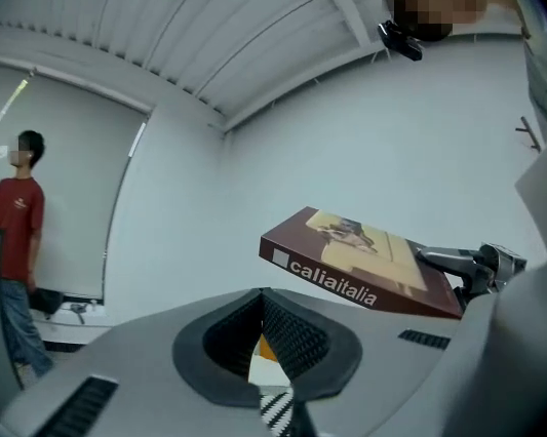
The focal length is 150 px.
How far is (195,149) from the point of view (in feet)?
5.643

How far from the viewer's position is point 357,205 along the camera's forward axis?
957 millimetres

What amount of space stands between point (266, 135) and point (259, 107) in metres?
0.493

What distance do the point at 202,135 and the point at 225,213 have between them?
112.7cm

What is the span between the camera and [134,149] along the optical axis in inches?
47.81

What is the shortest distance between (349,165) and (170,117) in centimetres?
204.6

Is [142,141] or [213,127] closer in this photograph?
[142,141]

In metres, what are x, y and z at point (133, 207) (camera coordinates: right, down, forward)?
(-1.332, -0.096, 1.164)

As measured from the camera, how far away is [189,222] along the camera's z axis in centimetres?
159.3

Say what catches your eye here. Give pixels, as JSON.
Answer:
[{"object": "book", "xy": [364, 263]}]

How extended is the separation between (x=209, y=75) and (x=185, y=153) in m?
1.046

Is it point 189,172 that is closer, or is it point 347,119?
point 347,119

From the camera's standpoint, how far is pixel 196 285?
1.538m

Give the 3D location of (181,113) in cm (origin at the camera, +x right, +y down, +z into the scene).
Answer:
(-117.2, -136.5, 156.7)

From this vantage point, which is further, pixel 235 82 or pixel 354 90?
pixel 235 82

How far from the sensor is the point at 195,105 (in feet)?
5.616

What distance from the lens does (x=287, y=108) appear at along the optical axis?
157.4cm

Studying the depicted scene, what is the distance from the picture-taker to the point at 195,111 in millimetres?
1717
